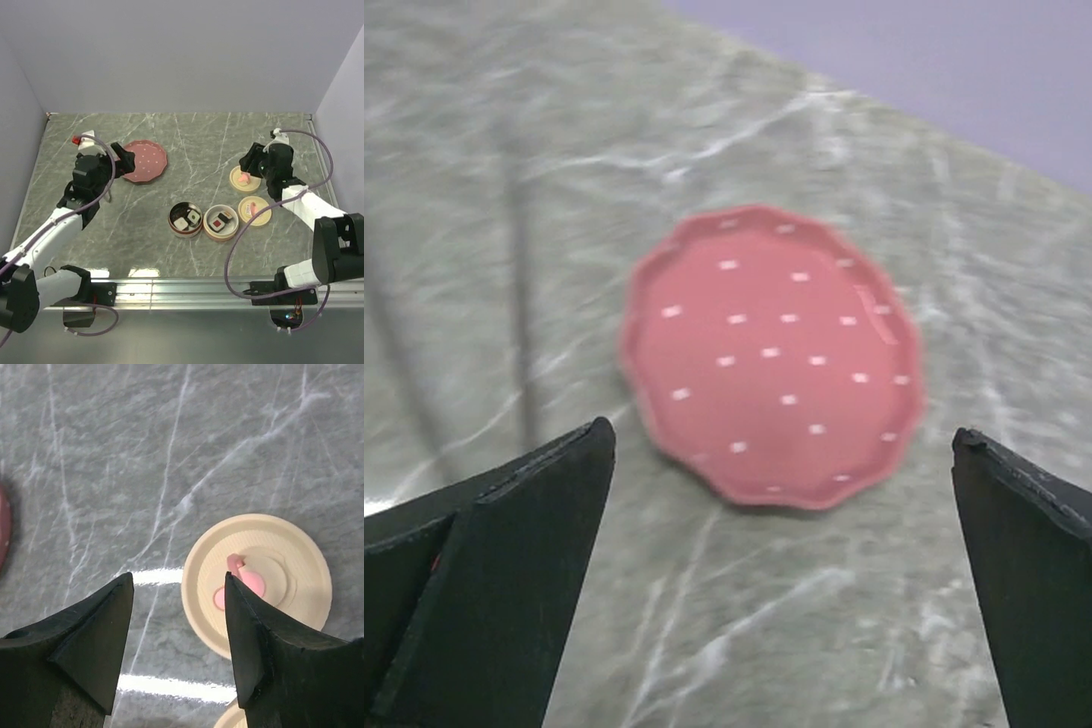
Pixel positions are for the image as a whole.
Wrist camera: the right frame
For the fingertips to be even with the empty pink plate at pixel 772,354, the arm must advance 0.160 m.
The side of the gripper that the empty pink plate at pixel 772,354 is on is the left.
